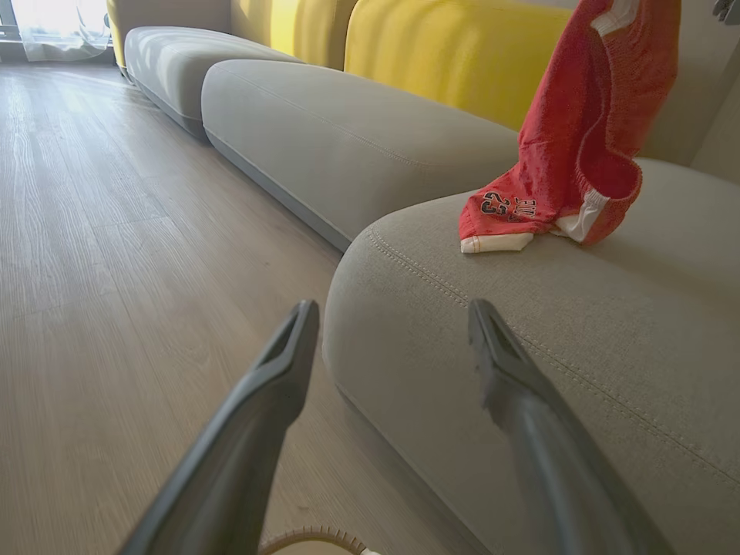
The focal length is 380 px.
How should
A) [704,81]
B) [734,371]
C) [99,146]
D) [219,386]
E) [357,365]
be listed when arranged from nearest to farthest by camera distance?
1. [734,371]
2. [357,365]
3. [219,386]
4. [704,81]
5. [99,146]

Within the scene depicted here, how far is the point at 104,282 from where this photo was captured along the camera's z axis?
0.841m

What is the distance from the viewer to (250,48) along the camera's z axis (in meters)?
1.603

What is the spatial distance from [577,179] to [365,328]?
28.4cm

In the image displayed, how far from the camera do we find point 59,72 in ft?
8.081

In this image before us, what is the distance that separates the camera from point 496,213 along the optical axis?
40.3 centimetres

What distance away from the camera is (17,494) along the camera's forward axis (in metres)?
0.491

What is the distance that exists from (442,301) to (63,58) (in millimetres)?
3629

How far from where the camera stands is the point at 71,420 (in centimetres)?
58.1

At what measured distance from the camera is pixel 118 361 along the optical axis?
67.7cm

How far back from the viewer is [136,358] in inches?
27.00

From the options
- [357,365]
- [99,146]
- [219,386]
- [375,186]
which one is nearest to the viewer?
[357,365]

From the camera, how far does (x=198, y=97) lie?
4.875 feet

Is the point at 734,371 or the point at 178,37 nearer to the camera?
the point at 734,371

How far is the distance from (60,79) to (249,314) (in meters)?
2.585

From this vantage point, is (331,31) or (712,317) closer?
(712,317)

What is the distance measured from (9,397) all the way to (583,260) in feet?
2.722

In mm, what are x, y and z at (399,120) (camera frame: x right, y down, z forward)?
(67, -361, 852)

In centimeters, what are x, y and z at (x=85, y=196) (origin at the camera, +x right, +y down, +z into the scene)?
(-83.3, -23.7, 114.4)

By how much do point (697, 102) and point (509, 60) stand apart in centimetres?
56.4

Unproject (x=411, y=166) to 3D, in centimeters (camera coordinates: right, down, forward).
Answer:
(7.9, -21.5, 72.1)

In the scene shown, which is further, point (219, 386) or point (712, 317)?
point (219, 386)

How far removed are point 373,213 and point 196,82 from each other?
1126mm
